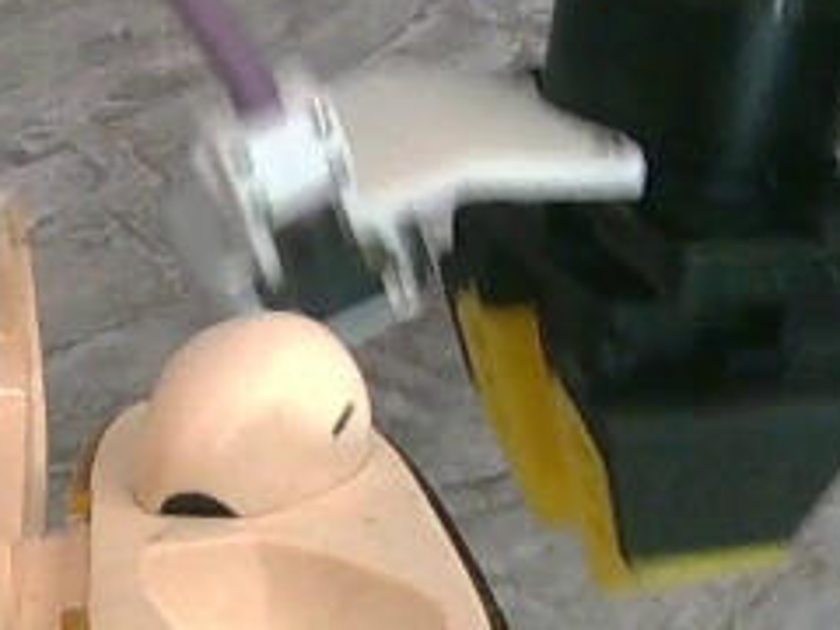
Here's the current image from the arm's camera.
Tell me how far into the scene the seated earbud at (257, 414) sits, measured from the camera. Roughly is fine. Answer in a sentence.
That's 3 inches.

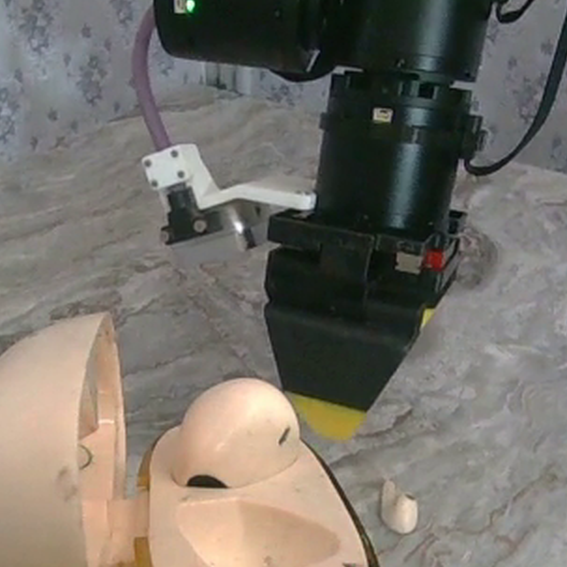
Tell me how far into the scene the lid at (30, 483) sits, measured from the camera. Roughly is fine. Answer in a sentence.
That's 3 inches.

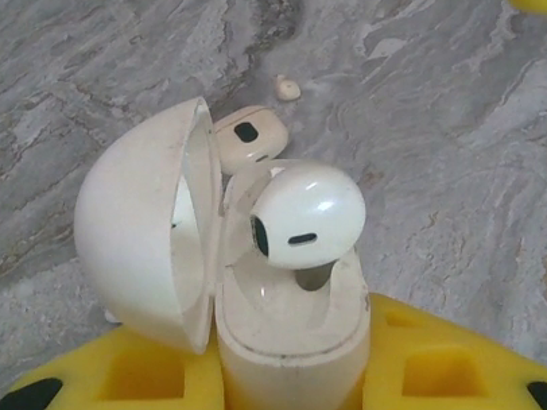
Tell me how far into the scene the charging case at (173, 262) sits, measured from the camera. Roughly is fine. Answer in a sentence.
That's 2 inches.

